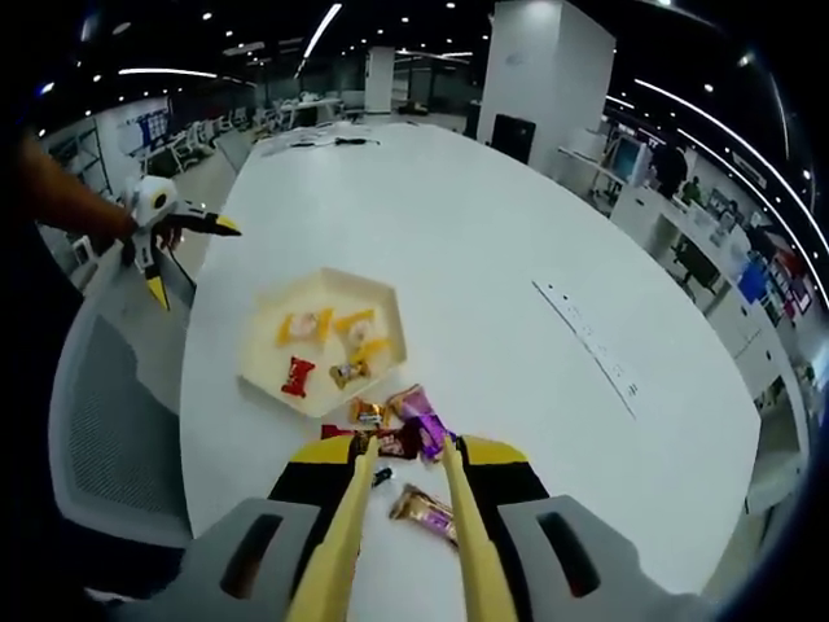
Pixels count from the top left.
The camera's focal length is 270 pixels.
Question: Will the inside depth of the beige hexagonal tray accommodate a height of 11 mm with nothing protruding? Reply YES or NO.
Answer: YES.

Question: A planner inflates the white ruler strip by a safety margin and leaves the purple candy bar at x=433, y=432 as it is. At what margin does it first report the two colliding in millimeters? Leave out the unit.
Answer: 262

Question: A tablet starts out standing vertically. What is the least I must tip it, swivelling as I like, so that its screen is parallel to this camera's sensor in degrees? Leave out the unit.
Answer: 47

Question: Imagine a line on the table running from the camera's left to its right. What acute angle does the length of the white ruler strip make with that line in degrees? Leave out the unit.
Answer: 66

